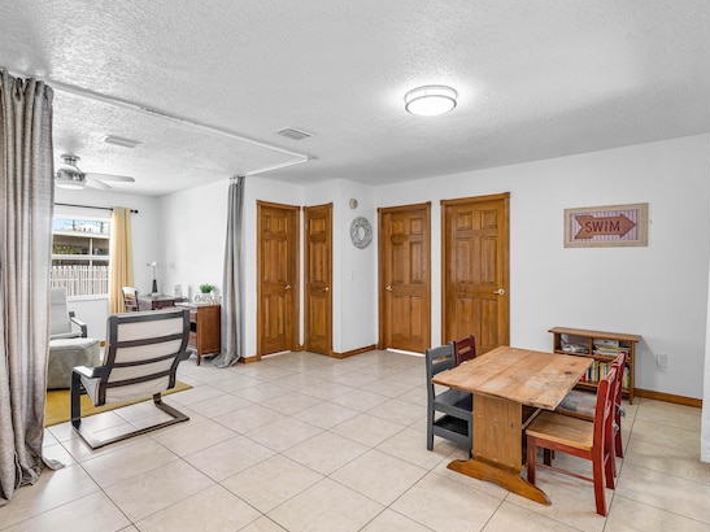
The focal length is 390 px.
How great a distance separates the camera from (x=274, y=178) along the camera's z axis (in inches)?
221

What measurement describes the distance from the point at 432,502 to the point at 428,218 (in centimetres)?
390

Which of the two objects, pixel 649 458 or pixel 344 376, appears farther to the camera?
pixel 344 376

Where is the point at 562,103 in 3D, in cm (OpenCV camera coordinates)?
(156, -122, 294)

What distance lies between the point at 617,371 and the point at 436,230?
3366mm

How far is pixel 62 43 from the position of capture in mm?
2175

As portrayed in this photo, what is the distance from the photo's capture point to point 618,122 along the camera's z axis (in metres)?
3.32

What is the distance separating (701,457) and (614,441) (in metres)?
0.57

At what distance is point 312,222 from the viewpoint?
6.02 metres

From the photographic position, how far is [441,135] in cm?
368

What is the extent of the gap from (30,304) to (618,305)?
16.3ft

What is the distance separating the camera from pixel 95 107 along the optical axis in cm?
304

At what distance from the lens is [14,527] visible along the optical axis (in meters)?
2.06

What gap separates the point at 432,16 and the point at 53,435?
392 cm

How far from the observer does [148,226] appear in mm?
7022

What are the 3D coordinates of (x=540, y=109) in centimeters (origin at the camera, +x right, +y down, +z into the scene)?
(145, -122, 305)

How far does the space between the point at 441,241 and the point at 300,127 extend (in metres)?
2.64

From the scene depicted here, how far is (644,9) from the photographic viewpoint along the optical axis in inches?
73.1

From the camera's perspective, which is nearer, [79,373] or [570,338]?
[79,373]

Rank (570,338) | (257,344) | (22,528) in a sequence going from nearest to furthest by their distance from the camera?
(22,528) → (570,338) → (257,344)

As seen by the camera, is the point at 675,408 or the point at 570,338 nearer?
the point at 675,408

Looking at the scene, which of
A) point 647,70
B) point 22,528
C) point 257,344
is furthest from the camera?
point 257,344

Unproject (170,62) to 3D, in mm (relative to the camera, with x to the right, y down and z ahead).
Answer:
(-1090, -1204, 2371)
